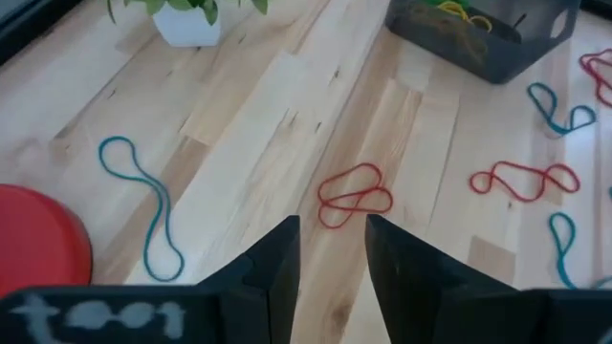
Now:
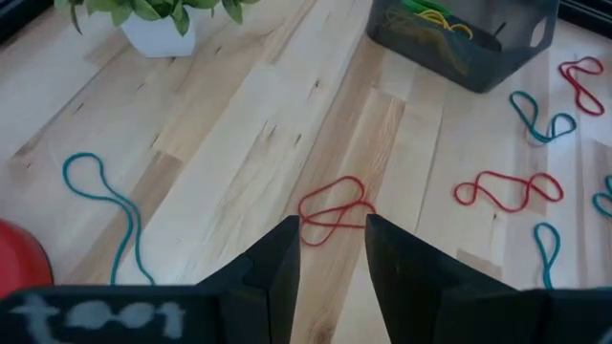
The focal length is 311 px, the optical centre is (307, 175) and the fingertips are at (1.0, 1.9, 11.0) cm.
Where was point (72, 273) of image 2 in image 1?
[107, 249]
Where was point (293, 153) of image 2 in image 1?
[312, 140]
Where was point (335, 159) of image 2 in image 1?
[353, 146]
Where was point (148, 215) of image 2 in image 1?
[177, 196]
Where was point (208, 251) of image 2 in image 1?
[233, 231]
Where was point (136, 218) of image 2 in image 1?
[166, 198]
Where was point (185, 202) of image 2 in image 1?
[211, 184]
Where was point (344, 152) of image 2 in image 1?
[362, 140]
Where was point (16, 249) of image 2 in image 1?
[62, 227]
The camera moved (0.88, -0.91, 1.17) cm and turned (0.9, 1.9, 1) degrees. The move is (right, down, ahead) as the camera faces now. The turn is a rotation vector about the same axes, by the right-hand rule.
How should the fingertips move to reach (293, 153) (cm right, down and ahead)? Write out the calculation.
Same point in image 1: (312, 140)
Lens distortion: small
Without the rotation = (312, 140) rotated by (-0.9, -1.9, -1) degrees = (301, 145)
Parallax in x = 301 − 293 = 8 px, too small to triangulate
Depth ≈ 30.9 cm
Right of the camera = (x − centre x) × depth ÷ focal length = (293 − 307) × 30.9 ÷ 311 = -1.4 cm
Down from the camera = (y − centre y) × depth ÷ focal length = (153 − 175) × 30.9 ÷ 311 = -2.2 cm
From the fingertips = (right, down, depth) − fingertips = (-1.4, -2.2, 30.9) − (1.0, 1.9, 11.0) = (-2.4, -4.1, 19.9) cm
Would the fingertips close on that exact spot? no
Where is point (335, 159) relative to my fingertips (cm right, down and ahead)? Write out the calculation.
Same point in image 1: (353, 146)
Lens distortion: small
Without the rotation = (353, 146) rotated by (-0.9, -1.9, -1) degrees = (342, 150)
Parallax in y = 150 − 159 = -9 px, too small to triangulate
Depth ≈ 31.4 cm
Right of the camera = (x − centre x) × depth ÷ focal length = (335 − 307) × 31.4 ÷ 311 = 2.8 cm
Down from the camera = (y − centre y) × depth ÷ focal length = (159 − 175) × 31.4 ÷ 311 = -1.6 cm
From the fingertips = (right, down, depth) − fingertips = (2.8, -1.6, 31.4) − (1.0, 1.9, 11.0) = (1.8, -3.5, 20.4) cm
Would the fingertips close on that exact spot? no
